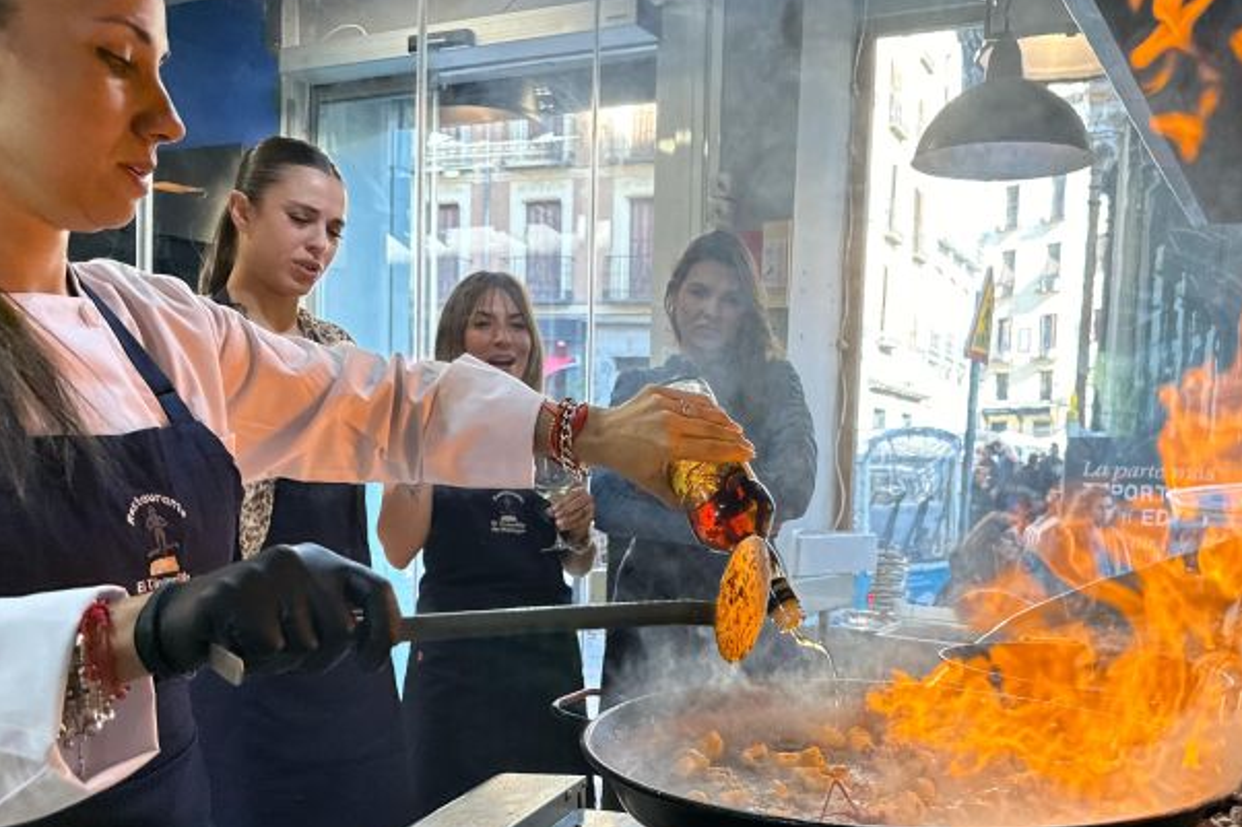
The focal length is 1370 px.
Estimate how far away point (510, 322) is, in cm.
268.0
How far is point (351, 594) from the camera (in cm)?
93.9
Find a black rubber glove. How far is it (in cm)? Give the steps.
Position in the image: (271, 615)
Endpoints: (135, 630), (397, 601)
Apparent size = sqrt((397 - 135)**2 + (630 - 601)**2) = 264 px
Actual size ~ 17.0 cm
Depth = focal length * actual size / apparent size = 1370 * 17.0 / 264 = 88.2 cm
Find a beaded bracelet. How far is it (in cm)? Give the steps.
Position in the image: (89, 687)
Endpoints: (77, 776), (102, 603)
Apparent size = sqrt((102 - 77)**2 + (776 - 603)**2) = 175 px
Actual size ~ 11.4 cm
Depth = focal length * actual size / apparent size = 1370 * 11.4 / 175 = 89.2 cm
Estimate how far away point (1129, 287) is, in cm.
380.7
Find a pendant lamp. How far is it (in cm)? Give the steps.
Position in the image: (1003, 126)
Endpoints: (919, 141), (1077, 116)
Apparent size = sqrt((1077 - 919)**2 + (141 - 116)**2) = 160 px
Actual size ~ 35.5 cm
Depth = focal length * actual size / apparent size = 1370 * 35.5 / 160 = 304.0 cm
